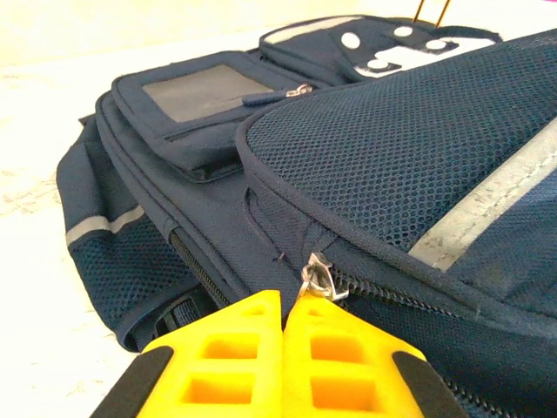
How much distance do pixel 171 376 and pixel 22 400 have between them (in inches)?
9.02

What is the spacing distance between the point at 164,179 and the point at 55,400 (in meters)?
0.156

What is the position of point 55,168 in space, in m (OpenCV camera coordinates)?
(-0.207, -0.036, 0.315)

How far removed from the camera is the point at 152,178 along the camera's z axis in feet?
0.679

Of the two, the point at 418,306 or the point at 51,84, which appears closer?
the point at 418,306

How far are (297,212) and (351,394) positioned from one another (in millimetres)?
72

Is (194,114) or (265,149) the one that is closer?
(265,149)

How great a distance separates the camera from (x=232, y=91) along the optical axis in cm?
25.3

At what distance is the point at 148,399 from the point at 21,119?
0.403m

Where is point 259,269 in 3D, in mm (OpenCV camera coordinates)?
(-8, 28, 151)

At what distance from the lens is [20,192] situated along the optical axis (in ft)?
0.979

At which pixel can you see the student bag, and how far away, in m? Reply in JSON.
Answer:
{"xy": [419, 148], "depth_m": 0.130}

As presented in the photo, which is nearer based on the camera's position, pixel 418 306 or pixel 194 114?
pixel 418 306

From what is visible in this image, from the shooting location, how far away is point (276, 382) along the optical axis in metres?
0.055

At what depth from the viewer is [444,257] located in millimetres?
102

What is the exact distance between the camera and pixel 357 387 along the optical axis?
59mm

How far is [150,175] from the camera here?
8.22 inches

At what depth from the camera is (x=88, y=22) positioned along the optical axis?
38.4cm
